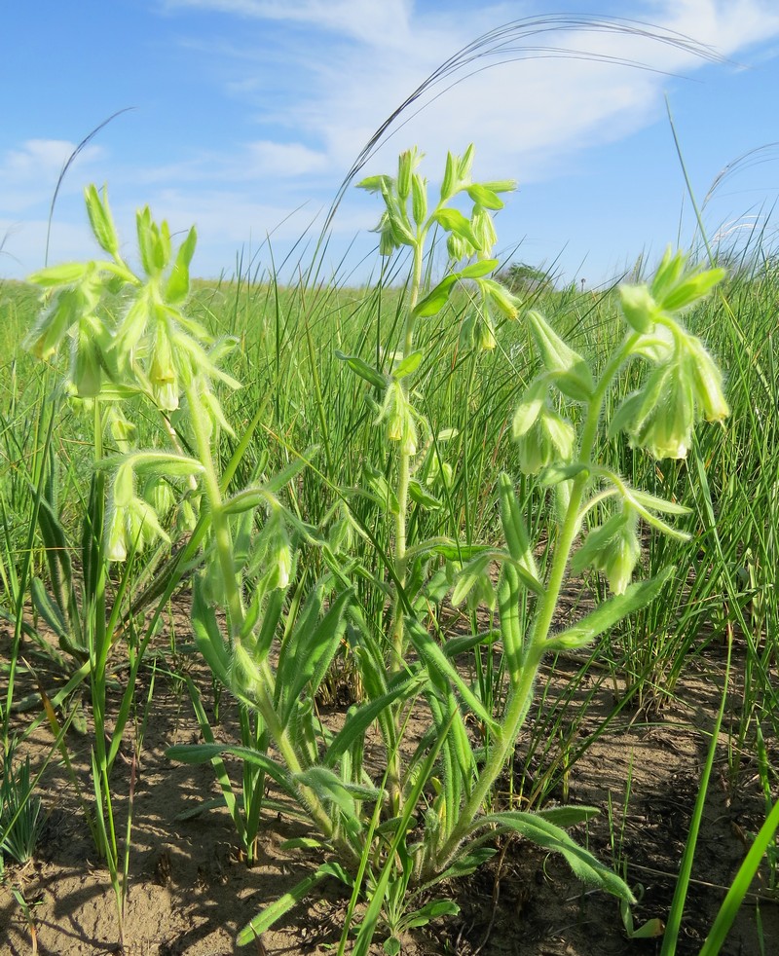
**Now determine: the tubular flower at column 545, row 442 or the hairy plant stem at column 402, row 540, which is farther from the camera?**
the hairy plant stem

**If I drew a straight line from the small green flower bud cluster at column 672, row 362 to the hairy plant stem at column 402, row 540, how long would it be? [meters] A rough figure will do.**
0.14m

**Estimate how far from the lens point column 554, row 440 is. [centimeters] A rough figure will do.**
27cm

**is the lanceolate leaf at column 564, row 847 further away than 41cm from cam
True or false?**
false

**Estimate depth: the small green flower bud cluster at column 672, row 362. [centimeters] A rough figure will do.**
25cm

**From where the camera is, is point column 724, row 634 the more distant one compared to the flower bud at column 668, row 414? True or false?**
true

